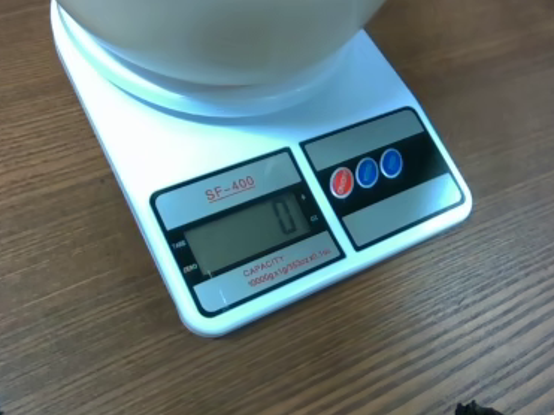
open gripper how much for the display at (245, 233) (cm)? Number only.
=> 1.9
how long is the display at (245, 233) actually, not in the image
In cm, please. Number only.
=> 5.1
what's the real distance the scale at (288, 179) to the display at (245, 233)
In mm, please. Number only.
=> 33
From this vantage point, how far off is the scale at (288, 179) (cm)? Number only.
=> 21.3
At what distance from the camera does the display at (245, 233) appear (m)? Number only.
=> 0.201
